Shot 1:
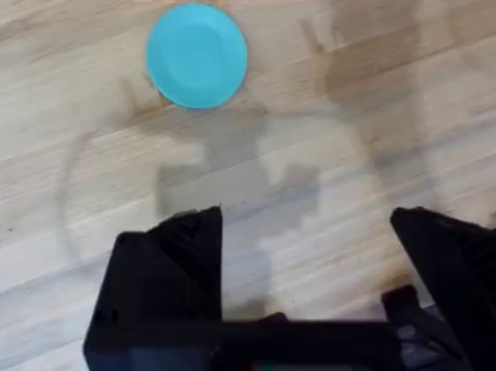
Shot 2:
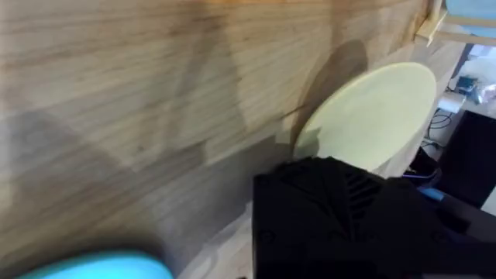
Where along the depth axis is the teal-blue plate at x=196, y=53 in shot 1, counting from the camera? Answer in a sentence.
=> From where the picture was taken, the teal-blue plate at x=196, y=53 in shot 1 is about 16.9in away.
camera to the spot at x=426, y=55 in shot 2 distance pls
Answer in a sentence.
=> As far as I can tell, the spot at x=426, y=55 in shot 2 is 15.2in from the camera.
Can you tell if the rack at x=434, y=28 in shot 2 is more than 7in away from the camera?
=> Yep
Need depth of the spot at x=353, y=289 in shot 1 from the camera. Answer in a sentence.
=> In camera coordinates, the spot at x=353, y=289 in shot 1 has a depth of 19.7in.
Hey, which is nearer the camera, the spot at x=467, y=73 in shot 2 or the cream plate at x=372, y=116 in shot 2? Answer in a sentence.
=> Looking at the spot at x=467, y=73 in shot 2 and the cream plate at x=372, y=116 in shot 2, the camera sits closer to the cream plate at x=372, y=116 in shot 2.
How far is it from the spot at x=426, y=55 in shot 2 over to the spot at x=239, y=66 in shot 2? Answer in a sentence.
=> The distance of the spot at x=426, y=55 in shot 2 from the spot at x=239, y=66 in shot 2 is about 14.8in.
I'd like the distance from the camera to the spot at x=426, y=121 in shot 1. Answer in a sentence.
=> From the lens, the spot at x=426, y=121 in shot 1 is about 19.5in away.
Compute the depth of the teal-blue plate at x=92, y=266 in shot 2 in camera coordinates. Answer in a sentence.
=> In camera coordinates, the teal-blue plate at x=92, y=266 in shot 2 has a depth of 3.7in.
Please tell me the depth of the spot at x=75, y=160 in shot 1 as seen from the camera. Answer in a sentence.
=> The estimated depth of the spot at x=75, y=160 in shot 1 from the camera is 16.5in.
